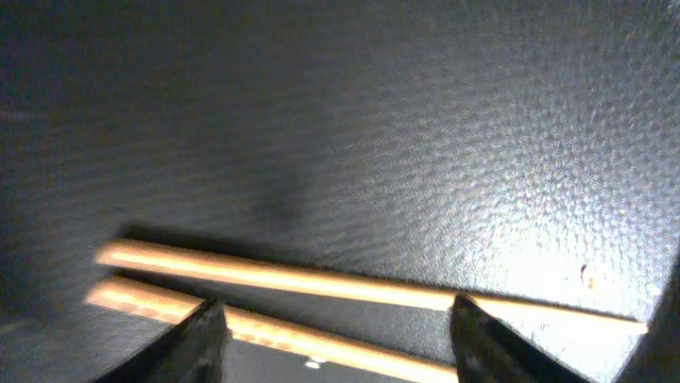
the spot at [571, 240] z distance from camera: 6.2in
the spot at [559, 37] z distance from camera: 5.4in
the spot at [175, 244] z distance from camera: 4.9in
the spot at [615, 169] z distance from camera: 6.1in
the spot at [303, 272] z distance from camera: 5.3in
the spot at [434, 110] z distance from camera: 5.2in
